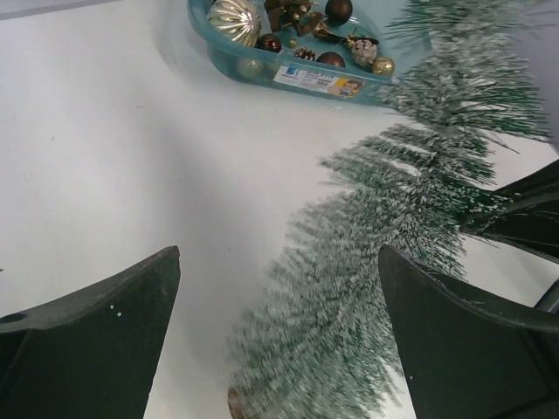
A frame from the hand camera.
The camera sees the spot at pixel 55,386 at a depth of 68 mm.
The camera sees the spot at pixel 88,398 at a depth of 79 mm.
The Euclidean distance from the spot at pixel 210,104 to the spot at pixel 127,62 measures 125 mm.
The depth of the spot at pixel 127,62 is 466 mm.
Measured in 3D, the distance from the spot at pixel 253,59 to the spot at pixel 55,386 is 430 mm.
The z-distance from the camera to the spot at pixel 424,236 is 199 mm.
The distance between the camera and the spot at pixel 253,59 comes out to 432 mm.
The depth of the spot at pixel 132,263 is 376 mm.
